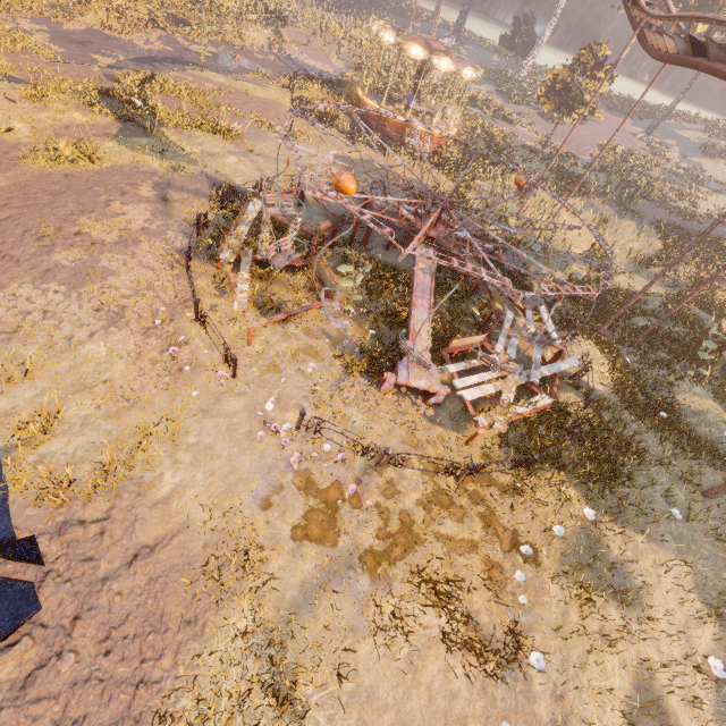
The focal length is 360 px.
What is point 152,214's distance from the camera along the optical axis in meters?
11.5

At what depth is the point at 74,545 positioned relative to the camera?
5.85m

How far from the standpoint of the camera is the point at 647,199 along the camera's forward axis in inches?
1140

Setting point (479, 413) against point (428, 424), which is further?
point (479, 413)

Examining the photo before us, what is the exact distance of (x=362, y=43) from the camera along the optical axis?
134ft

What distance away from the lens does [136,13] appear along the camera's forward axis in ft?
84.2

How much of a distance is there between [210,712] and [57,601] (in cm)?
280

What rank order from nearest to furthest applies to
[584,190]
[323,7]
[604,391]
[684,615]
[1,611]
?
[1,611], [684,615], [604,391], [584,190], [323,7]

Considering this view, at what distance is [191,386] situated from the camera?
26.1 feet

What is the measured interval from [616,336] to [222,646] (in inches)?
729

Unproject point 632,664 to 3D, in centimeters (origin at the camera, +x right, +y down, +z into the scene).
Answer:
(517, 578, 697)

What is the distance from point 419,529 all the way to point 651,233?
2880 cm

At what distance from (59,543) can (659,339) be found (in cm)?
2110

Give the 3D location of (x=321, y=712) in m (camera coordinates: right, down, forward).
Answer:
(-0.61, 5.14, 5.33)

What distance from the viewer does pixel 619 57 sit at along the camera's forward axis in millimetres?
16766

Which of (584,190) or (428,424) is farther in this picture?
(584,190)

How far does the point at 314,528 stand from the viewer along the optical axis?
22.8ft

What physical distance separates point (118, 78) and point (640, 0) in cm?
2444

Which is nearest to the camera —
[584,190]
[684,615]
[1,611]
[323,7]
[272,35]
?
[1,611]

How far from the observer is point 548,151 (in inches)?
1325

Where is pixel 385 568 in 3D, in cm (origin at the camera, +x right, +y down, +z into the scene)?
(42, 388, 684)

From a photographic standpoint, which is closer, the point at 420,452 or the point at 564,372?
the point at 420,452

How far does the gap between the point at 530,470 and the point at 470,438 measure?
1766 millimetres
